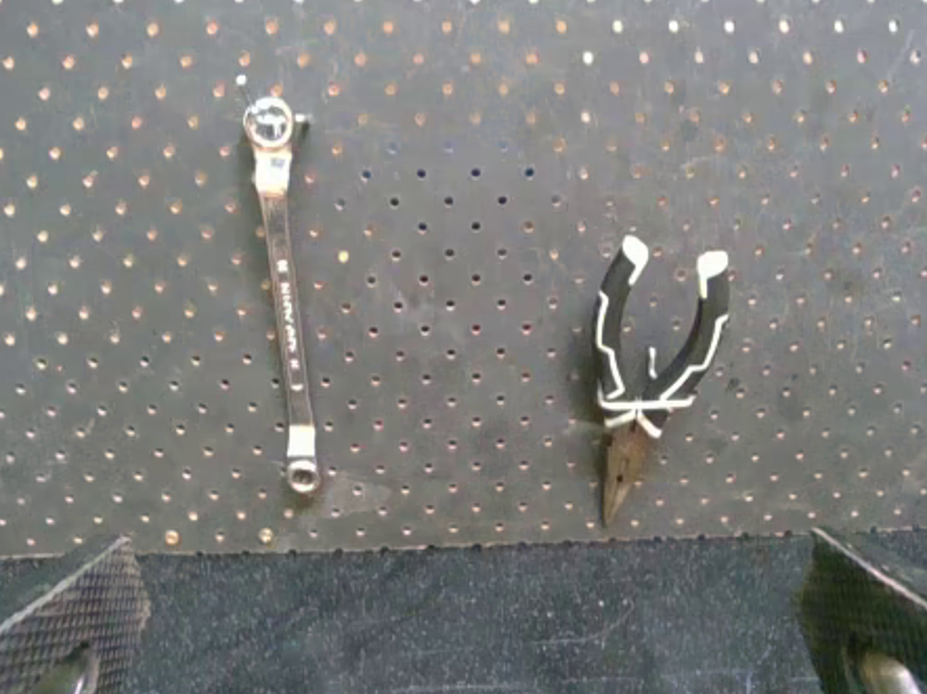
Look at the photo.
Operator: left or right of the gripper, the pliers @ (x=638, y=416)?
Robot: right
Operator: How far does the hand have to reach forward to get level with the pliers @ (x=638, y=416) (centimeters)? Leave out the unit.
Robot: 20.6
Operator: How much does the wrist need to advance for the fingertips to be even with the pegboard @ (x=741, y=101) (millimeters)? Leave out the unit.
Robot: 269
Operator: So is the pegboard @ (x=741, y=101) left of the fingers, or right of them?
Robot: right
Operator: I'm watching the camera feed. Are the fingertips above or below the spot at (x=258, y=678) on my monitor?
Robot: above
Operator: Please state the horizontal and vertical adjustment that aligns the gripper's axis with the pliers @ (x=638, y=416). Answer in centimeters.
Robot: right: 7.5; down: 11.0
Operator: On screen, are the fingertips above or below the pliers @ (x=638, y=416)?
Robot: below
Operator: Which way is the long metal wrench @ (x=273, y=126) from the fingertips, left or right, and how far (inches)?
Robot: left: 3.8
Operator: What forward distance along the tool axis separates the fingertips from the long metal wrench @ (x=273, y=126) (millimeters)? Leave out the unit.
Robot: 237
